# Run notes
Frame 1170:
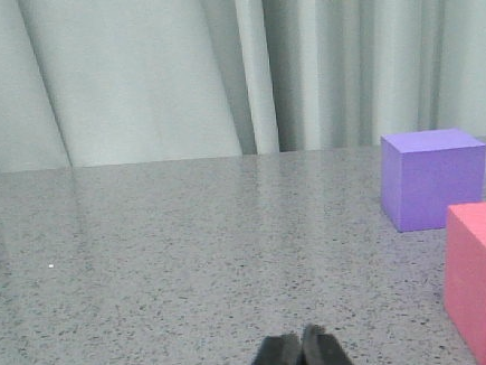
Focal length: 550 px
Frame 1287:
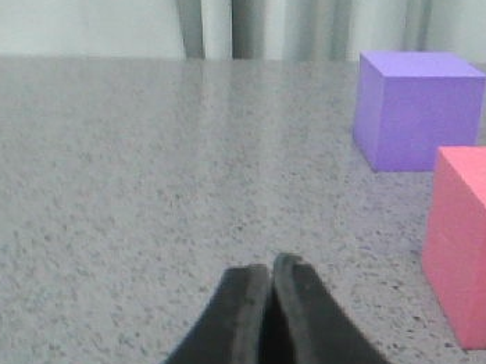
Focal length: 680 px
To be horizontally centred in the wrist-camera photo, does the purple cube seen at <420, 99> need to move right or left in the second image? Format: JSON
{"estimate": "left"}
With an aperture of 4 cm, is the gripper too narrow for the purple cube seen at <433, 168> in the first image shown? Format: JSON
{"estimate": true}
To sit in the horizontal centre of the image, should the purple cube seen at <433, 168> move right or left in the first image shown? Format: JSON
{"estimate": "left"}
